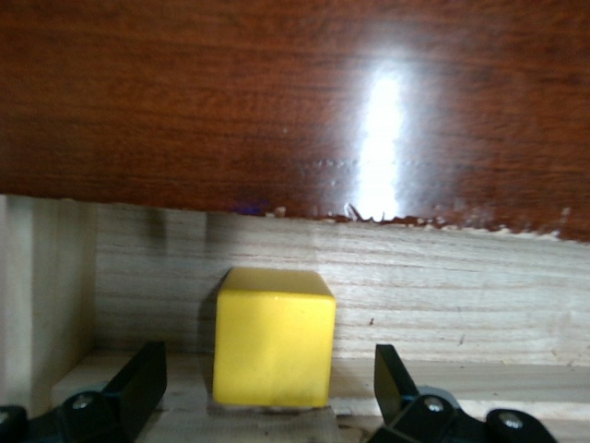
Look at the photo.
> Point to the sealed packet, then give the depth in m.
No sealed packet in this image.
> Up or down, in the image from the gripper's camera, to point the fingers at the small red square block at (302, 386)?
Not in frame.
